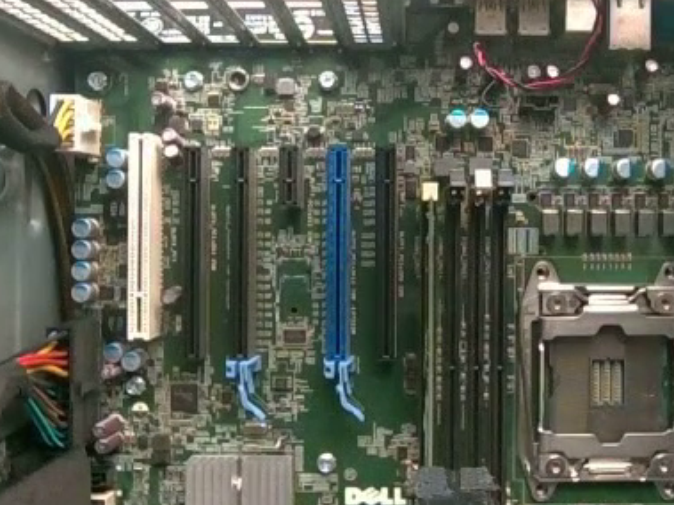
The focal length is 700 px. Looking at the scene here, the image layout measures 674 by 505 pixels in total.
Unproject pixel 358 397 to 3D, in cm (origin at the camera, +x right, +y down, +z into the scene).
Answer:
(1.0, 6.3, 30.7)

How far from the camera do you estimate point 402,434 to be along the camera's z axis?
0.305 m

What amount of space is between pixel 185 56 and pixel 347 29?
0.081 meters

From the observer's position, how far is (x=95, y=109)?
0.309 metres

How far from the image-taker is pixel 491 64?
29.4 centimetres

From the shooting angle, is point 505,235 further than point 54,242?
No

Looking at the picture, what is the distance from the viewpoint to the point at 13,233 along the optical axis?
28.7 centimetres

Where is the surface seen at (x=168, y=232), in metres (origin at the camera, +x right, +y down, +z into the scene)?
(-0.072, -0.009, 0.314)

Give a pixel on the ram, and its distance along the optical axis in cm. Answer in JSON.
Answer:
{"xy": [431, 322], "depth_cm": 29.8}

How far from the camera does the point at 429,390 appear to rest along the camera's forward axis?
299mm

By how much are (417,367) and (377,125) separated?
0.348 ft

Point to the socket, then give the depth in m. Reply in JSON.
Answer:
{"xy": [601, 384], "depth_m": 0.293}

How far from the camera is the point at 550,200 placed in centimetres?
29.5

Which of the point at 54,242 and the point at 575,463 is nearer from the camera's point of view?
the point at 575,463

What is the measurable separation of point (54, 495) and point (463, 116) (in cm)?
21.3

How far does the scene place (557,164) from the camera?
0.286 metres

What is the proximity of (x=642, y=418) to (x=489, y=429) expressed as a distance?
66 millimetres

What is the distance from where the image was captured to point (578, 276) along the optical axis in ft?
0.968
